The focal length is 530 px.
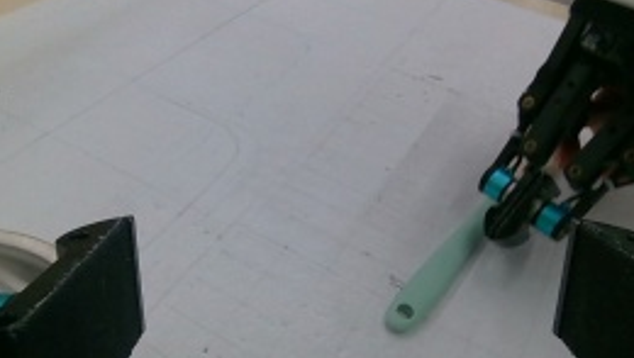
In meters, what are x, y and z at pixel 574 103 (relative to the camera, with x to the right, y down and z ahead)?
(0.119, -0.035, 0.252)

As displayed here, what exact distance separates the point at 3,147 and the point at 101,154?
5.3 cm

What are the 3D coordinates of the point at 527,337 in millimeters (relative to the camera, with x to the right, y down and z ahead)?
(96, 72, 239)

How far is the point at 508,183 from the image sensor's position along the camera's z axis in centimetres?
25.9

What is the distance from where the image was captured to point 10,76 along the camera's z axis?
0.33 metres

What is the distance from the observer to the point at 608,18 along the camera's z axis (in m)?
0.23

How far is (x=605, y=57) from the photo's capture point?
0.24 meters

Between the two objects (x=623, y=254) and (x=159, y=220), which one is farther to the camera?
(x=159, y=220)

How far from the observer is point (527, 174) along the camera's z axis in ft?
0.83

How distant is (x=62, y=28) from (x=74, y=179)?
0.17 meters

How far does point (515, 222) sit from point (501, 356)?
62 millimetres

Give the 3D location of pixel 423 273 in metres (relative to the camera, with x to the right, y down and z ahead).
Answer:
(0.051, 0.047, 0.257)

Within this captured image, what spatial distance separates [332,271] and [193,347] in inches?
2.95

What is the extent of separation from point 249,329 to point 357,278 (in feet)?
0.19

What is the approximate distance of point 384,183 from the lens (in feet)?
1.00

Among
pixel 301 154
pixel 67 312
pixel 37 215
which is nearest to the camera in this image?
pixel 67 312

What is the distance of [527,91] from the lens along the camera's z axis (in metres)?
0.26

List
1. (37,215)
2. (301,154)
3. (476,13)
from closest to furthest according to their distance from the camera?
(37,215), (301,154), (476,13)

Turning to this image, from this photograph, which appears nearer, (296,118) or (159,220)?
(159,220)

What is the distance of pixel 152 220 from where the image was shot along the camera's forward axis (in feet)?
0.85

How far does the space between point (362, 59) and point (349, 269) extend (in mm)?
206

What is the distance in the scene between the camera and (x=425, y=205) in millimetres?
297

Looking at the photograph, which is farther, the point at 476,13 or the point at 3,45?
the point at 476,13
